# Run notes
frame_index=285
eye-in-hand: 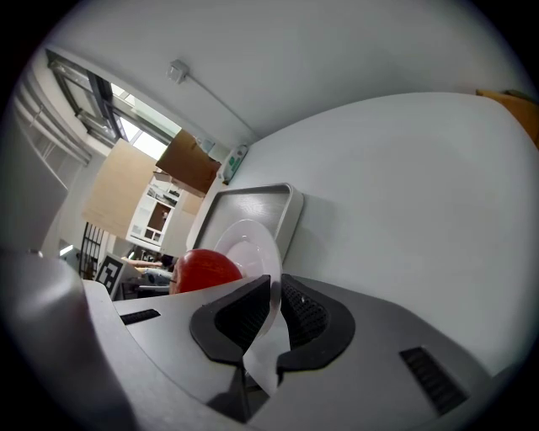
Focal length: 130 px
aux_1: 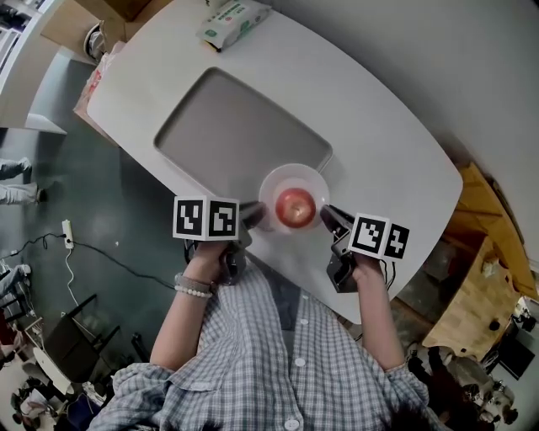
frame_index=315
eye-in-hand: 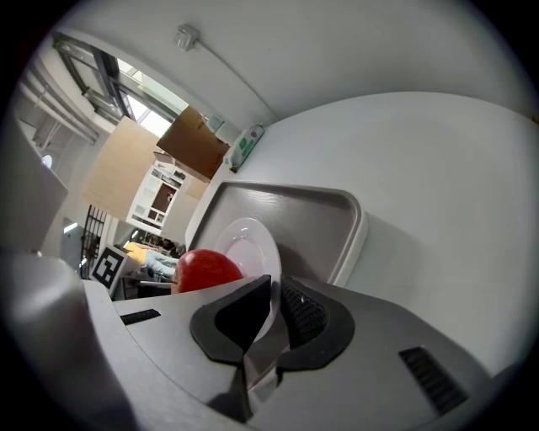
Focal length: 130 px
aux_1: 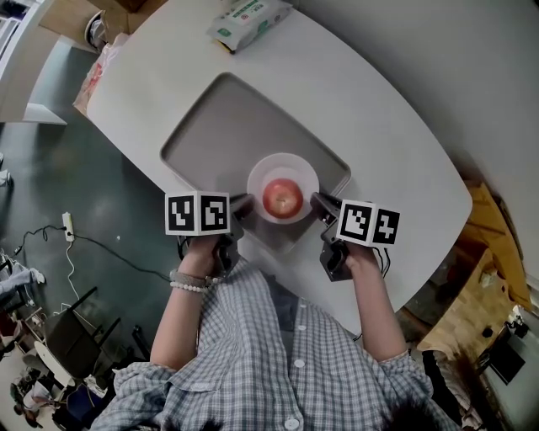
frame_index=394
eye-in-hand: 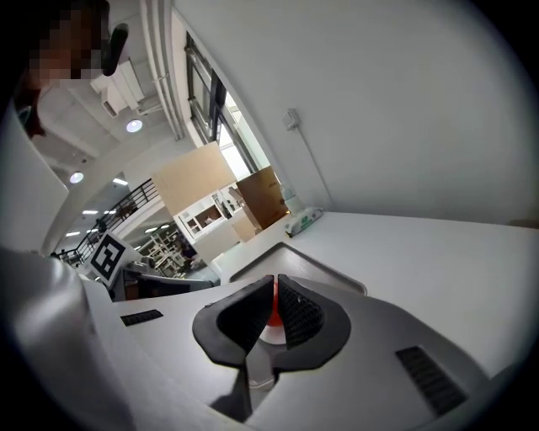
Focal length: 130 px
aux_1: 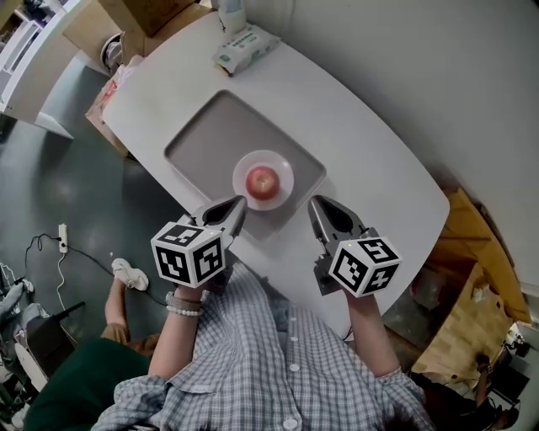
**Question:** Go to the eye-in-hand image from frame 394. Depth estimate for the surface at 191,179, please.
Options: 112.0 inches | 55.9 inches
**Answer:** 55.9 inches

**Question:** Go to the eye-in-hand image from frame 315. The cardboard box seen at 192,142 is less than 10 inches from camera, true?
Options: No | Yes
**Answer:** No

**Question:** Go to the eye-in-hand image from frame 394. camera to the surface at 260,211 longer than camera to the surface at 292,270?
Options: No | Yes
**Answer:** Yes

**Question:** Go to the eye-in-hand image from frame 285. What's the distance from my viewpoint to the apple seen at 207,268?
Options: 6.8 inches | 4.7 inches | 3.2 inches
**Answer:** 4.7 inches

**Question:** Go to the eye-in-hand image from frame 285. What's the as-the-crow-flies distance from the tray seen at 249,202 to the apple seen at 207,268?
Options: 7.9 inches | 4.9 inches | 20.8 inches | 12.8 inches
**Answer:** 7.9 inches

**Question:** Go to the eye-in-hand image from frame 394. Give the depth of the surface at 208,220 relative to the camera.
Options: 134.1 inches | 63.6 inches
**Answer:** 134.1 inches

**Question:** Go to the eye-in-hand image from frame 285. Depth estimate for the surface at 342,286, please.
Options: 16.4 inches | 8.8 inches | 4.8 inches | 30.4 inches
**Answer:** 4.8 inches

